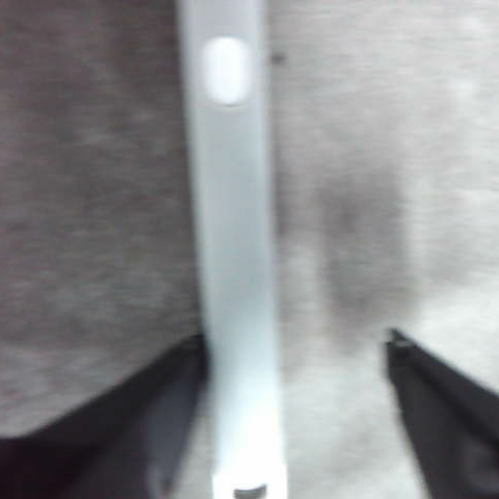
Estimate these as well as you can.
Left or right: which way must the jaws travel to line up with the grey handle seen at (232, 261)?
left
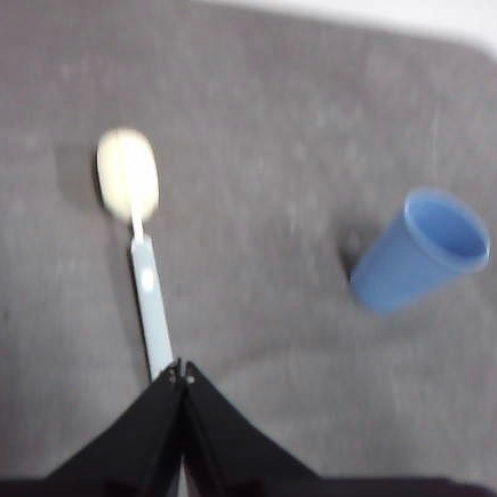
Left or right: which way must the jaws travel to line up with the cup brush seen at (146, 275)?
left
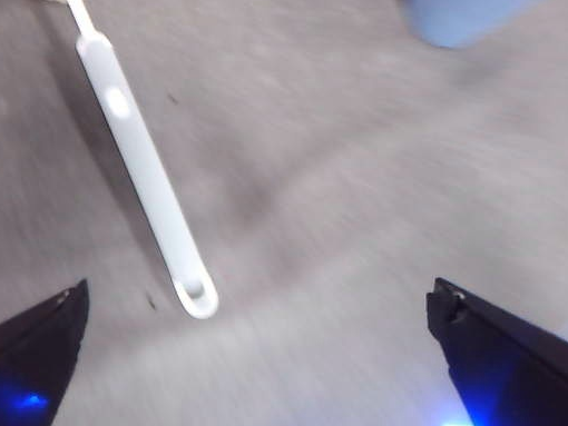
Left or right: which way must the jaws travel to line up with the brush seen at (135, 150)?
left
